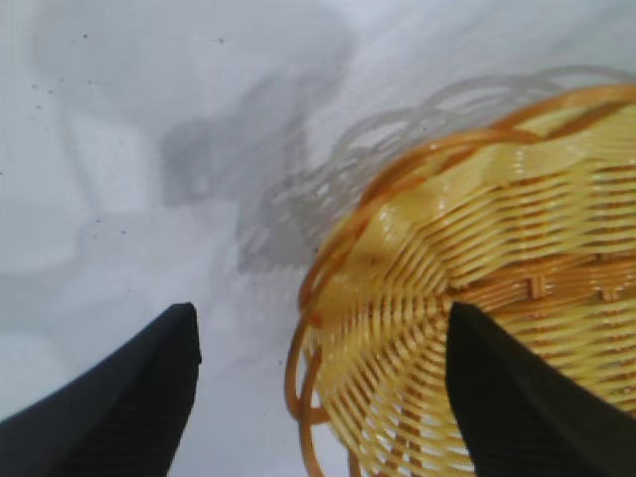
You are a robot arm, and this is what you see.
> Tell me the distance between the camera and the spot at pixel (98, 242). Give it in meters.
0.154 m
> So which is further, the spot at pixel (321, 182) or the spot at pixel (178, 314)?
the spot at pixel (321, 182)
> So how far away from us is the spot at pixel (204, 412) in this picture (meters)?
0.173 m
> Does the spot at pixel (83, 179) appear closer to the camera than the spot at pixel (611, 446) in this picture?
no
